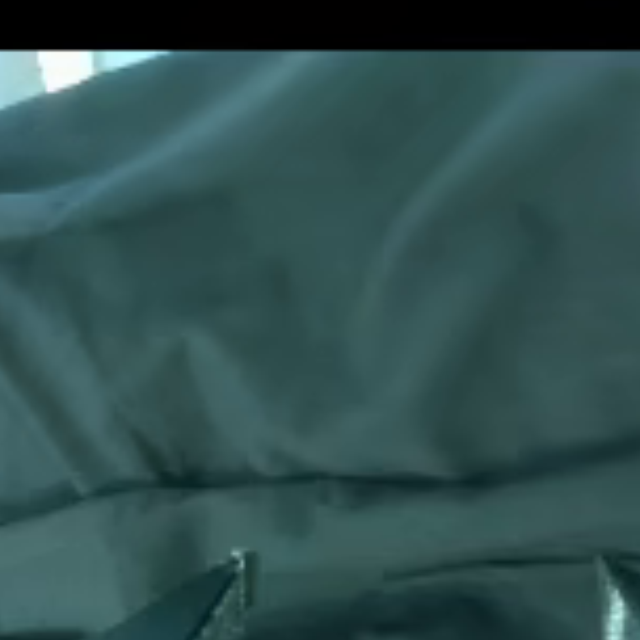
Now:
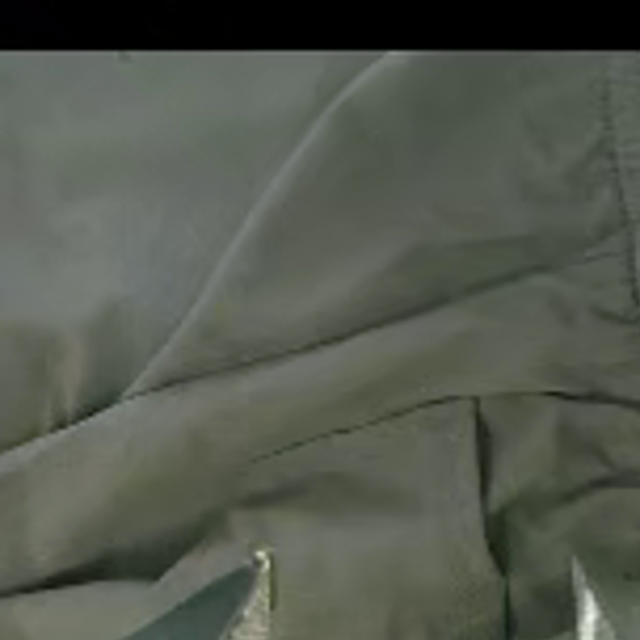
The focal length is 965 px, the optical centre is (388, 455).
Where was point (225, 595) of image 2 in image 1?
on the gripper
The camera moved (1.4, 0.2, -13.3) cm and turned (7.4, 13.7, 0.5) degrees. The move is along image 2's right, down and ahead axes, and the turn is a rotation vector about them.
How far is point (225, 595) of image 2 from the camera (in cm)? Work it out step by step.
In image 1: it moves with the camera, so can't triangulate
Depth ≈ 14.6 cm
